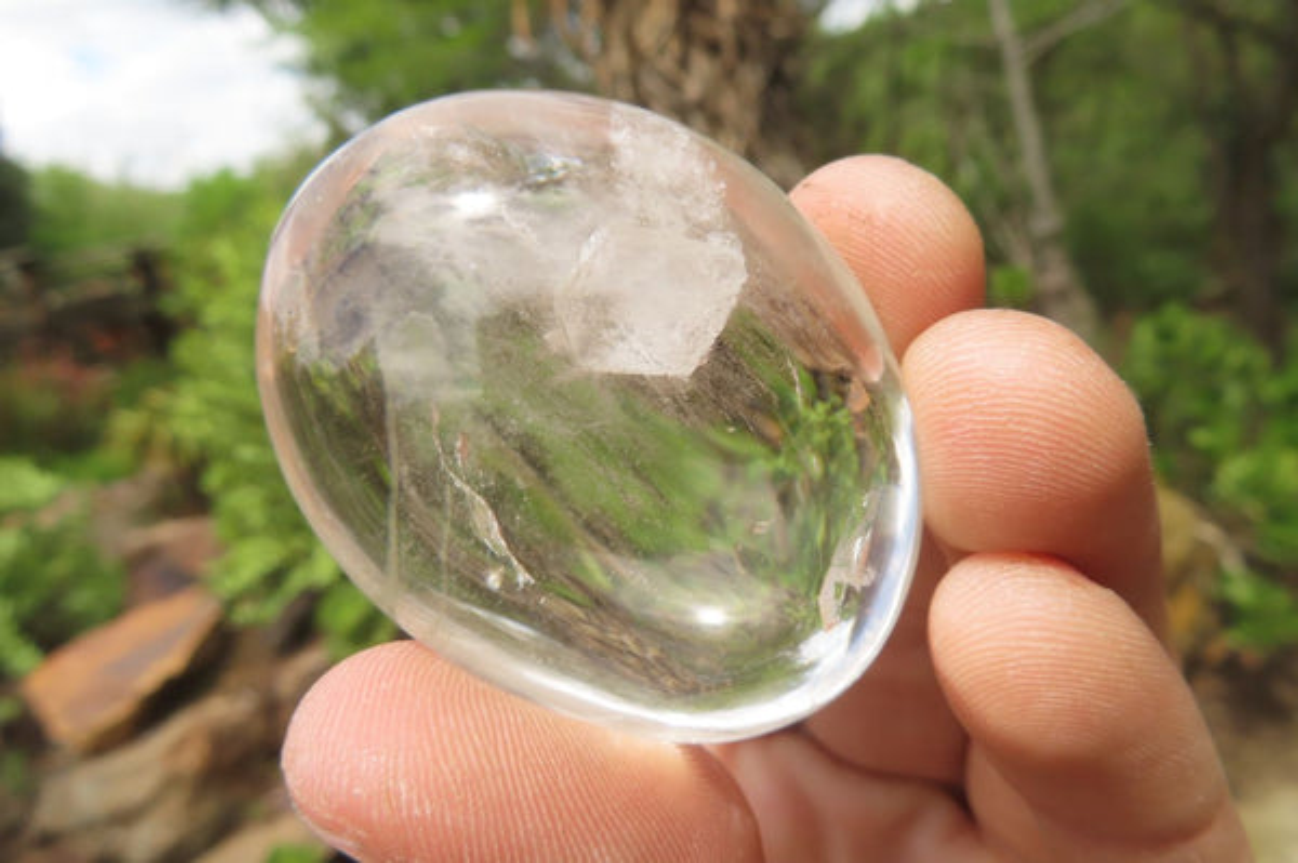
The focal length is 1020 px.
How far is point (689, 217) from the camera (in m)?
0.08
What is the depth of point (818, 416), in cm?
7.9
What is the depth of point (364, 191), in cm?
7.8
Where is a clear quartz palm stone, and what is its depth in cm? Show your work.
Location: (589, 412)
Opposite edges: (323, 165), (868, 658)
Apparent span = √((868 - 323)² + (658 - 165)²) = 735 px
Actual span ≈ 5.7 cm
Depth = focal length · actual span / apparent span = 1020 · 5.7 / 735 = 7.9 cm
